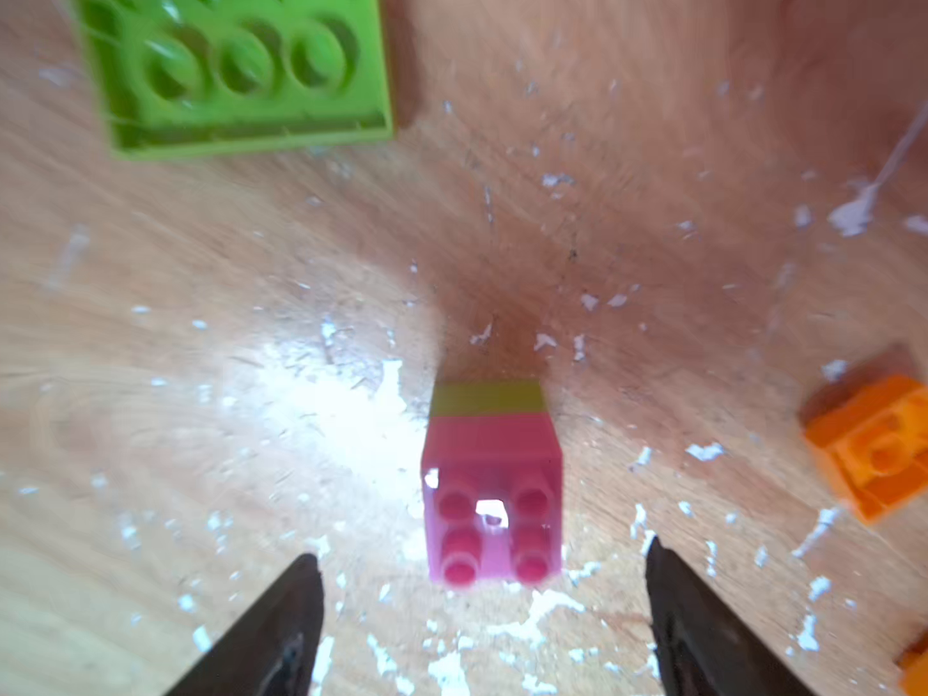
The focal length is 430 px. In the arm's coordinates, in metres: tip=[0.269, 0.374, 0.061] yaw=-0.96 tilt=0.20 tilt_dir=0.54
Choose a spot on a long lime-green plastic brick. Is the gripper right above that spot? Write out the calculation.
Long lime-green plastic brick: at (238, 56)
Going straight down, the gripper lands at: (488, 563)
Gap right in the picture ≈ -0.059 m
Gap up in the picture ≈ 0.105 m
Picture right, in the arm's axes = (cos(yaw), sin(yaw)) = (cos(-0.96), sin(-0.96)) = (0.574, -0.819)
Picture up, in the arm's axes = (-sin(yaw), cos(yaw)) = (0.819, 0.574)
Move = gap right × picture right + gap up × picture up = -0.059 × (0.574, -0.819) + 0.105 × (0.819, 0.574) = (0.052, 0.109) m
Goal = tip + move = (0.269, 0.374) + (0.052, 0.109) = (0.321, 0.483) m
Distance to move = √(0.052² + 0.109²) = 0.121 m
Lined up (within 0.02 m)? 0.121 ≥ 0.02, so no
